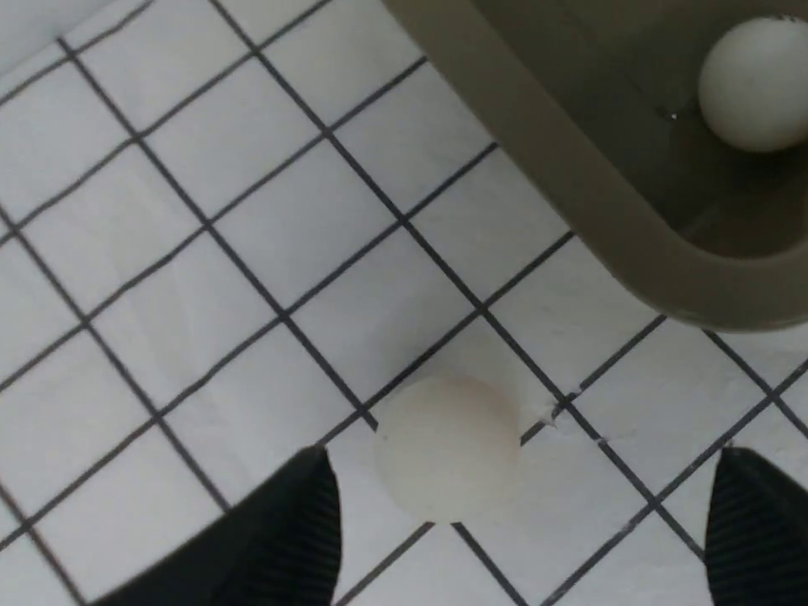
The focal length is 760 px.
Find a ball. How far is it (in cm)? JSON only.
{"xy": [449, 422], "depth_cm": 20.0}
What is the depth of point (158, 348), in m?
0.238
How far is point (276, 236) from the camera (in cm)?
24.6
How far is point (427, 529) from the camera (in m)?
0.225
